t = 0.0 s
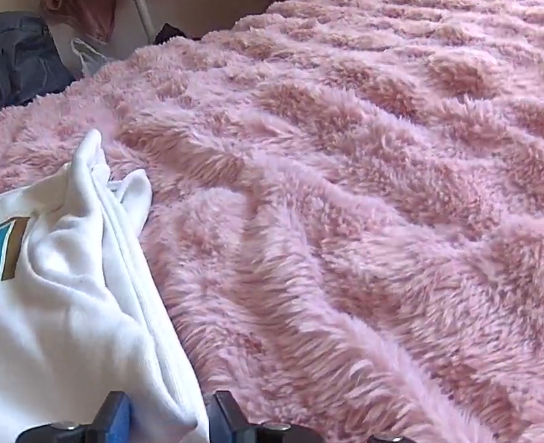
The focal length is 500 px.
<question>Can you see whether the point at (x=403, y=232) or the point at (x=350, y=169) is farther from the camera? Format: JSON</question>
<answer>{"value": "point at (x=350, y=169)"}</answer>
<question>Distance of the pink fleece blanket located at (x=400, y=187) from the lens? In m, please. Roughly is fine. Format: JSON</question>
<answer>{"value_m": 0.28}</answer>
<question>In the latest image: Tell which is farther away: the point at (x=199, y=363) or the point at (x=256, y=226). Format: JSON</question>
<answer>{"value": "point at (x=256, y=226)"}</answer>
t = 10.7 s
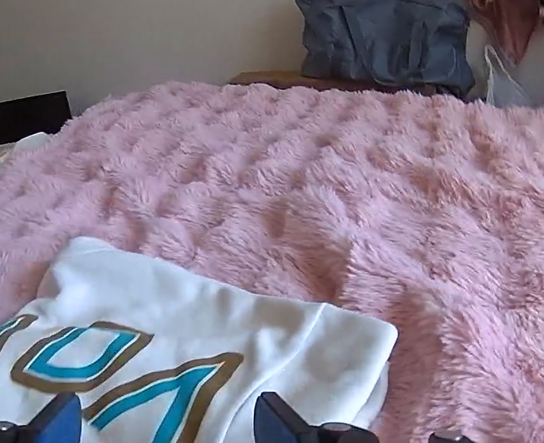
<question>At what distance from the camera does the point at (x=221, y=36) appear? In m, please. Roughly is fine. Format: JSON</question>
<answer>{"value_m": 1.77}</answer>
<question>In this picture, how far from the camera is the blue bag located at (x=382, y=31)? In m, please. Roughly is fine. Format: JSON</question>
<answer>{"value_m": 1.40}</answer>
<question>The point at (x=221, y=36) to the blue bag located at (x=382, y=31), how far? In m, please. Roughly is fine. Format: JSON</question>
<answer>{"value_m": 0.63}</answer>
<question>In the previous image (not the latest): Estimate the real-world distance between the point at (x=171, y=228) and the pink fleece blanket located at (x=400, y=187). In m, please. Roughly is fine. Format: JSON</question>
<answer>{"value_m": 0.14}</answer>
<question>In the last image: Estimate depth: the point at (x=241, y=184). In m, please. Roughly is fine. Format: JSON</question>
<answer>{"value_m": 0.53}</answer>
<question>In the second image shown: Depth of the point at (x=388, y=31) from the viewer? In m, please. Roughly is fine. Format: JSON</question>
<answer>{"value_m": 1.40}</answer>
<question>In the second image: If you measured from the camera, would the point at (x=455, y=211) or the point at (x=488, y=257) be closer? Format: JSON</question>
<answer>{"value": "point at (x=488, y=257)"}</answer>
